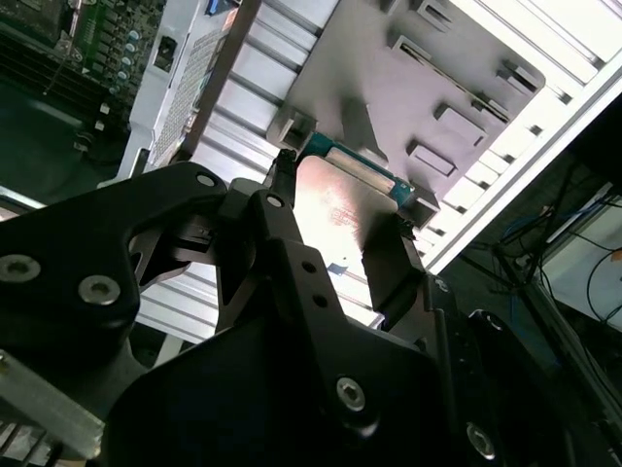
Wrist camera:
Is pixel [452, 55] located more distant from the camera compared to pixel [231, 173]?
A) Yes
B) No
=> B
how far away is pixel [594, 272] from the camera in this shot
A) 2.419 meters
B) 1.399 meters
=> B
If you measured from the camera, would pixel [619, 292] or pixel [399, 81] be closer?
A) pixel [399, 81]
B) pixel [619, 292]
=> A
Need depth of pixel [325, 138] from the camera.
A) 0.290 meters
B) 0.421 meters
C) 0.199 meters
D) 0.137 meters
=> D
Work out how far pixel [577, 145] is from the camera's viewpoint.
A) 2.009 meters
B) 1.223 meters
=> B
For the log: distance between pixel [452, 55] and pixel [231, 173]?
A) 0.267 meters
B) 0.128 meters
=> A
